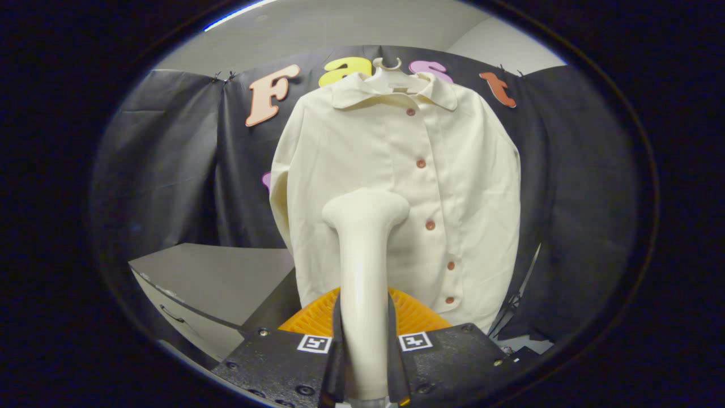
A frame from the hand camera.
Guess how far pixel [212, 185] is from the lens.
Close to 542 millimeters.
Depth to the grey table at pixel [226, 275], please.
The depth is 236 millimeters.
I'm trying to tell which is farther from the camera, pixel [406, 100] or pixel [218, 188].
Pixel [218, 188] is further away.
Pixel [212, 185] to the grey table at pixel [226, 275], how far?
roughly 543 millimeters
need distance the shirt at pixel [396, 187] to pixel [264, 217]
Best guess: 597 millimeters.
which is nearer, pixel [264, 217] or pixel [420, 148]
Going with pixel [420, 148].
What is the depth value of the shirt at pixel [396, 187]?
Depth: 243 millimeters.
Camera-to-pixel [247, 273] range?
Close to 255 millimeters.
